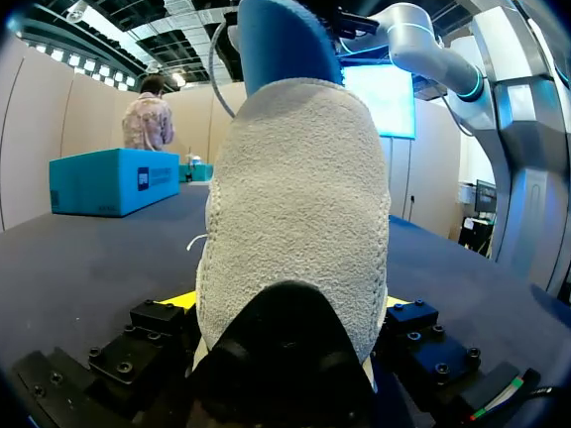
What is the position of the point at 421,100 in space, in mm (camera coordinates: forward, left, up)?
(1868, -1653, 1371)

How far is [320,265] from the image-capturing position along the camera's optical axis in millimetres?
72

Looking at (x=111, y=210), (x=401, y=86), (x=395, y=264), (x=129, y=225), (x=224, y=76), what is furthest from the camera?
(x=224, y=76)

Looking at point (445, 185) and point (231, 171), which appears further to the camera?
point (445, 185)

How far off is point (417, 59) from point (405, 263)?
0.427 m

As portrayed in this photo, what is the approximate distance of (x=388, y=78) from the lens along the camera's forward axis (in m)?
1.300

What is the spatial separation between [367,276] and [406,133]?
1.656 metres

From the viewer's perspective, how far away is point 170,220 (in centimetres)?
35.1

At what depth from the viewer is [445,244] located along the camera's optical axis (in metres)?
0.292

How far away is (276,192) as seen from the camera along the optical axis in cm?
7.8

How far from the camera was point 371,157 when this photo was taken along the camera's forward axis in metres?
0.086

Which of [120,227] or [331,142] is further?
[120,227]

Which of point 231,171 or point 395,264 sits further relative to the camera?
point 395,264

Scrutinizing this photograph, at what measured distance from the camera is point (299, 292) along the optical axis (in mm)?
66

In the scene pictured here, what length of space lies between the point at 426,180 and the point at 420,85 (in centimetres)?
158.1

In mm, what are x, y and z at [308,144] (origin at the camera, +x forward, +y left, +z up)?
(83, -10, 29)

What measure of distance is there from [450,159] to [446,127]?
411 millimetres

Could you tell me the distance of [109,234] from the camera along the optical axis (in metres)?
0.241

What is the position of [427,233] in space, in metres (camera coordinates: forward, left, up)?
(0.359, -0.293, -0.041)

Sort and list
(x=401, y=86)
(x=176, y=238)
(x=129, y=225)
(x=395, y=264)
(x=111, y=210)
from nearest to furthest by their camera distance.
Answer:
(x=395, y=264) → (x=176, y=238) → (x=129, y=225) → (x=111, y=210) → (x=401, y=86)

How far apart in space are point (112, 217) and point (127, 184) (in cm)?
7.6

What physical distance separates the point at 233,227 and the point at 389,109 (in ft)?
5.730

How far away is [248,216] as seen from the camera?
0.078m
